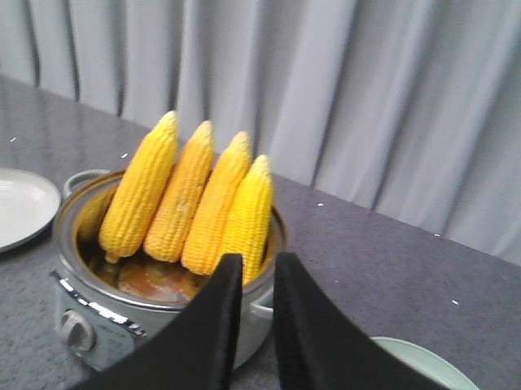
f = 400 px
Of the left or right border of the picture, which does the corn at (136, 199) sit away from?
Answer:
right
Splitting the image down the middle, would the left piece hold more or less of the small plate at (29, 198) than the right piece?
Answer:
more
